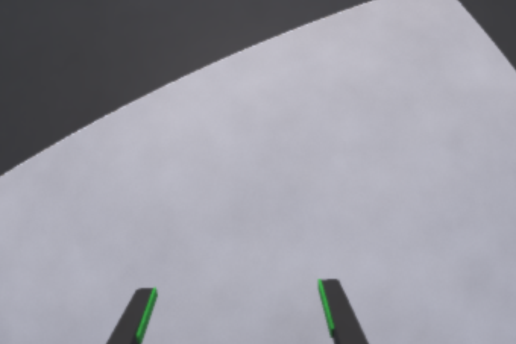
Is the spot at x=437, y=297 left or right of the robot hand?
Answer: right
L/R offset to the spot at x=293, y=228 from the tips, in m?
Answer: 0.024 m right
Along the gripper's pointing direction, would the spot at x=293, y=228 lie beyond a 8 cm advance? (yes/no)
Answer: no
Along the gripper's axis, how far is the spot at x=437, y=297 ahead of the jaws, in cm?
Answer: 1.3 cm
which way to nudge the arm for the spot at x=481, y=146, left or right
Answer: right
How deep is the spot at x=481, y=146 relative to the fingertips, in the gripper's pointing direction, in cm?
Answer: 5.6 cm
